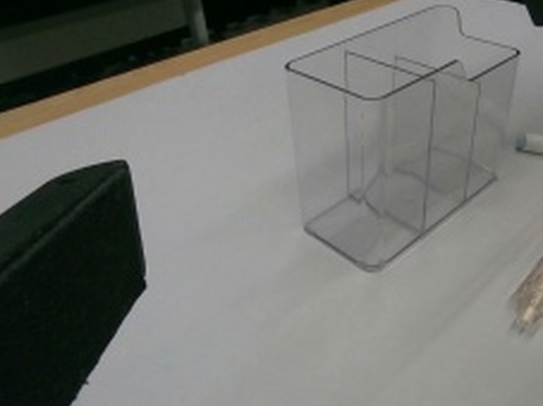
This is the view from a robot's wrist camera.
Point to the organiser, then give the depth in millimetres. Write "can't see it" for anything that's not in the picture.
<403, 134>, 235 millimetres
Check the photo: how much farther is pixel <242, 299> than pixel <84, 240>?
About 197 millimetres.
